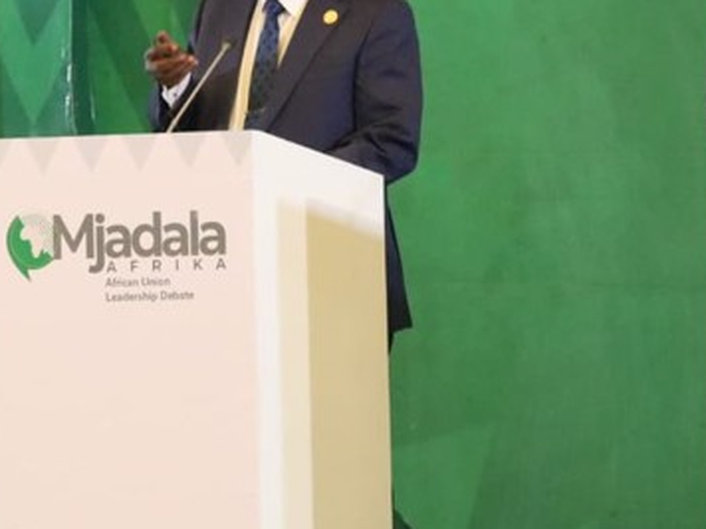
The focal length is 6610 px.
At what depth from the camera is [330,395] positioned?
37.7ft

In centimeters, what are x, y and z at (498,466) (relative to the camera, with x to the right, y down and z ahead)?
(34, 47, 1540)

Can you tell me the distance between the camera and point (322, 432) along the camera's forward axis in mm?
11432

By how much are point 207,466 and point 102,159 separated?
0.54m

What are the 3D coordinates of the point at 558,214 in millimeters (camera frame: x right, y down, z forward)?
(478, -115, 15402)

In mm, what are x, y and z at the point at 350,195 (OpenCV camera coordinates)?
(-5, -123, 11736)

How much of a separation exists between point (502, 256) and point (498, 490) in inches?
21.5

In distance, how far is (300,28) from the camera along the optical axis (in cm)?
1212

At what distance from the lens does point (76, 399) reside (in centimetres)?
1108

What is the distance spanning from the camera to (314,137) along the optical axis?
12.1 m

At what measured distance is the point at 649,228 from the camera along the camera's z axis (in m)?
15.3

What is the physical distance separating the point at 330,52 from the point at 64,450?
1.27m

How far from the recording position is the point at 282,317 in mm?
11094

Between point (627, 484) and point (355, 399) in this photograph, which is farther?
point (627, 484)

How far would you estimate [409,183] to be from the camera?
15.5 metres

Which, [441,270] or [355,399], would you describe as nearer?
[355,399]

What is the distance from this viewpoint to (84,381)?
1107 centimetres

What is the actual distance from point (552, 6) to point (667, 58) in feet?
0.98

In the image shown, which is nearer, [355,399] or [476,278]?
[355,399]

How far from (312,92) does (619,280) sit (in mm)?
3394

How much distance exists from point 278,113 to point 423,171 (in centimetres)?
343
